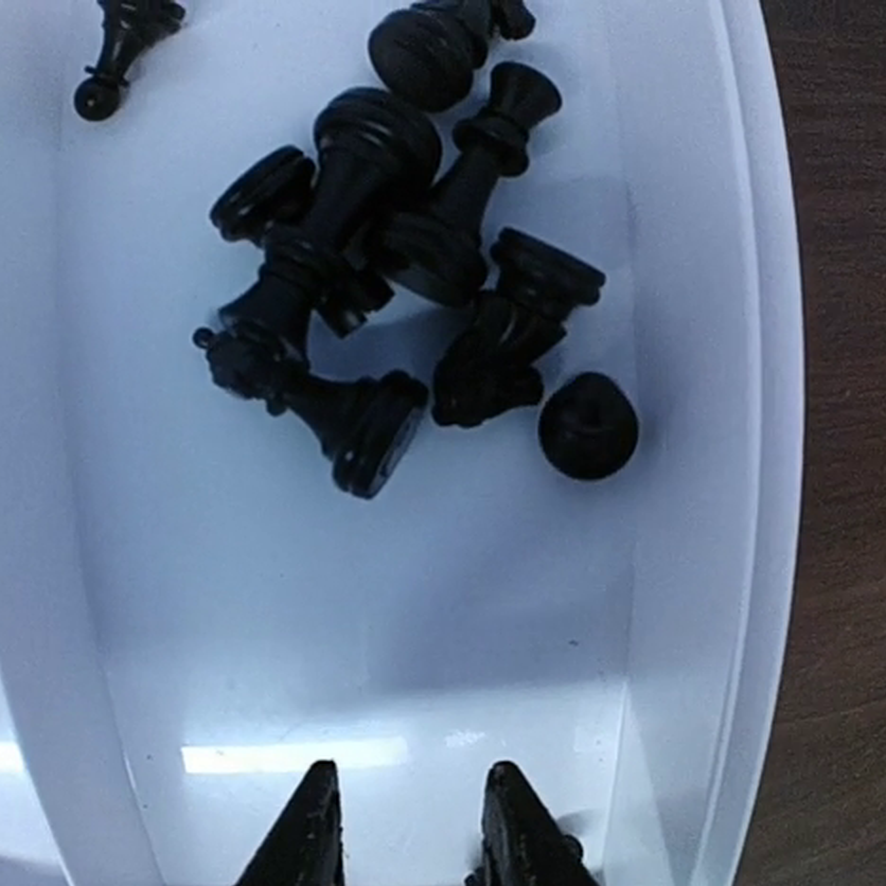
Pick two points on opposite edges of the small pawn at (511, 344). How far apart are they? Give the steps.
Real span ≈ 2.9 cm
Endpoints: (473, 426), (557, 250)
Apparent span = sqrt((557 - 473)^2 + (426 - 250)^2) = 195 px
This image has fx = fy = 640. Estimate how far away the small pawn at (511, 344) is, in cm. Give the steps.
Distance from the camera = focal length * real span / apparent span = 640 * 2.9 / 195 = 9.5 cm
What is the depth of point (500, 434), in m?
0.104
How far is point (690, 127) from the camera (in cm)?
7.4
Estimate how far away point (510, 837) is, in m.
0.071
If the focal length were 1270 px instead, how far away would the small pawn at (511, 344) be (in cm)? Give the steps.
Distance from the camera = focal length * real span / apparent span = 1270 * 2.9 / 195 = 18.9 cm
